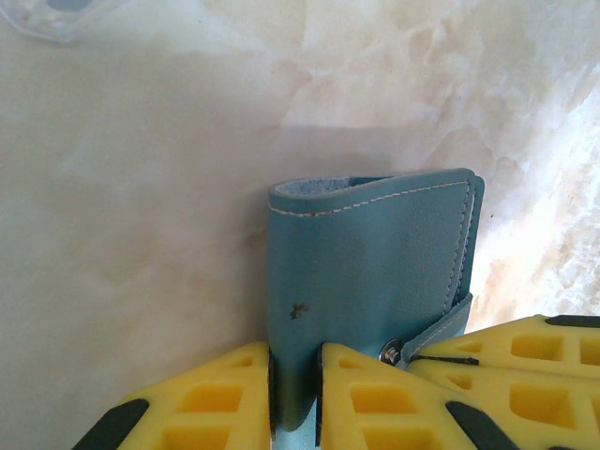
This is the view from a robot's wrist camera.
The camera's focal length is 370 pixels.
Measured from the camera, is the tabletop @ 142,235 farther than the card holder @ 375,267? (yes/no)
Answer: no
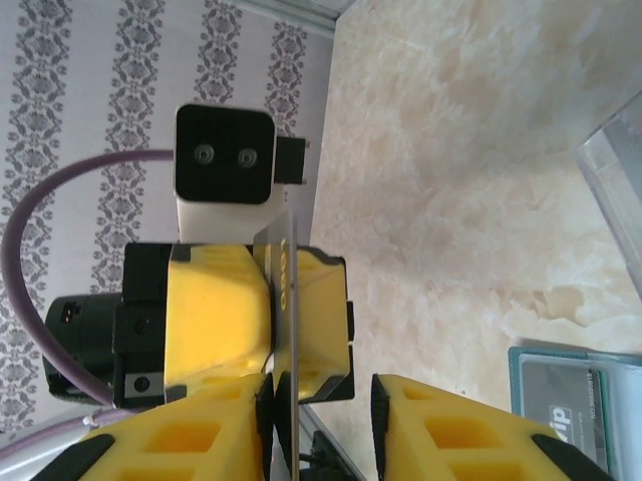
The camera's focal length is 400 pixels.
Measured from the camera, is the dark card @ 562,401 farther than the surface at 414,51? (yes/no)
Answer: no
